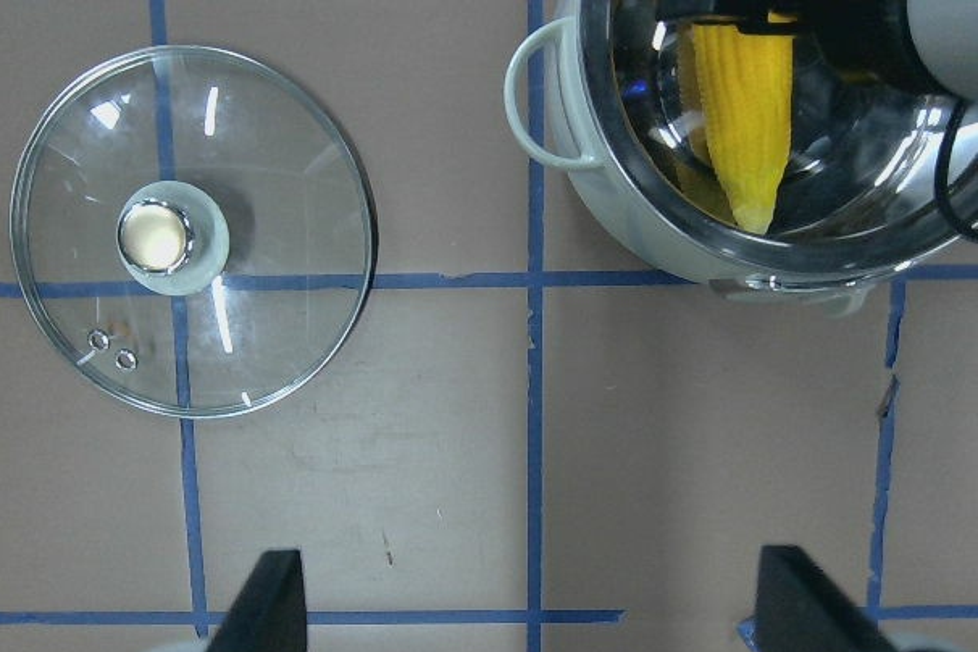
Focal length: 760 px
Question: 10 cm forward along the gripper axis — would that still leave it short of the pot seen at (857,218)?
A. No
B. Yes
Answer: B

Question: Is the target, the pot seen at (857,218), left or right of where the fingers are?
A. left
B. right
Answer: B

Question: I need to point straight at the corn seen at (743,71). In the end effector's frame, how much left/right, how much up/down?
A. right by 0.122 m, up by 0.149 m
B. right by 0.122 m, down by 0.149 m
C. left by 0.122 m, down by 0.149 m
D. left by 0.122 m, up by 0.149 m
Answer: A

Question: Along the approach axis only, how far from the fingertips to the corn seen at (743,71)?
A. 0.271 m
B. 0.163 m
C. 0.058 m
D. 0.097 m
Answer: A

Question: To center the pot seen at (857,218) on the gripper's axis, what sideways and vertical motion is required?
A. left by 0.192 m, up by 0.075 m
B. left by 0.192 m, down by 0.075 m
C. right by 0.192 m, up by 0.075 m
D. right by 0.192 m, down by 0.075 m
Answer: C

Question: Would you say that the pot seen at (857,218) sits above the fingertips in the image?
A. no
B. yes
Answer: B

